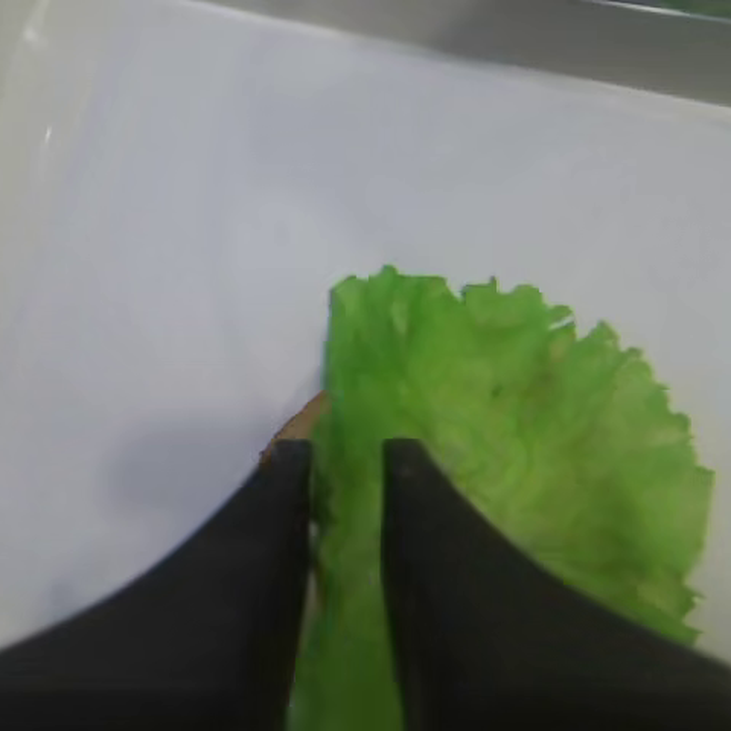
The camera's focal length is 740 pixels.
The along-axis distance from the fingertips to the lettuce at (527, 442) works out to 39 millimeters.
The left/right displacement of the lettuce at (527, 442) relative to the tool tip is 40 millimeters right.
